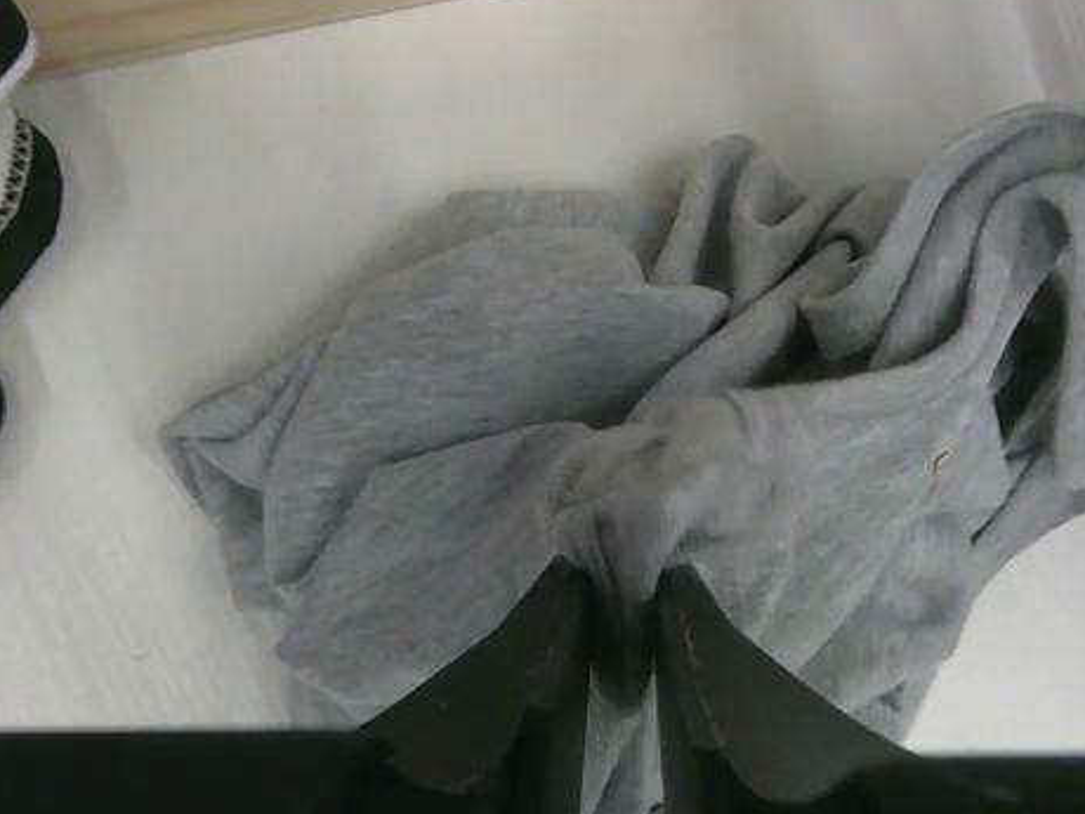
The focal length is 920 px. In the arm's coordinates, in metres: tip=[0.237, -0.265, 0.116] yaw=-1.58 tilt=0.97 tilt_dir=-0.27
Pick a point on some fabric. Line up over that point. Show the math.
Fabric: pixel (833, 397)
Going straight down, the gripper lands at: (619, 577)
Gap right in the picture ≈ 0.046 m
Gap up in the picture ≈ 0.032 m
Picture right, in the arm's axes = (cos(yaw), sin(yaw)) = (cos(-1.58), sin(-1.58)) = (-0.009, -1.000)
Picture up, in the arm's axes = (-sin(yaw), cos(yaw)) = (1.000, -0.009)
Move = gap right × picture right + gap up × picture up = 0.046 × (-0.009, -1.000) + 0.032 × (1.000, -0.009) = (0.032, -0.046) m
New position = tip + move = (0.237, -0.265) + (0.032, -0.046) = (0.269, -0.311) m
Length of the move = √(0.032² + (-0.046)²) = 0.056 m
Lined up to begin with (within 0.02 m)? 0.056 ≥ 0.02, so no
